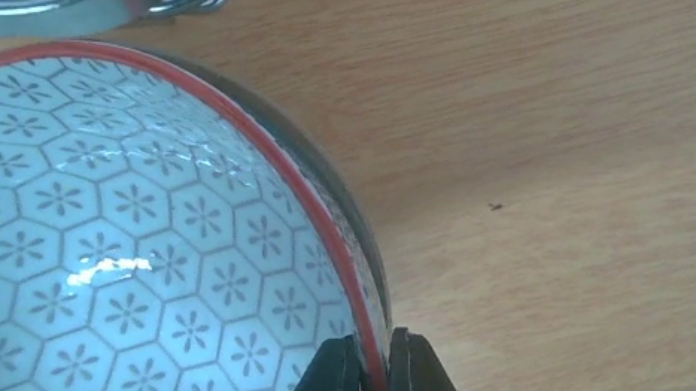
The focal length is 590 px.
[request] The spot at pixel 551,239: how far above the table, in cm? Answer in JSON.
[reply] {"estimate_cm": 0}
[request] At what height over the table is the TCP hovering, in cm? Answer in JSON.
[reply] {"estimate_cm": 9}
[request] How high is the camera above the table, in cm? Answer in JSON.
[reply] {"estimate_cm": 18}
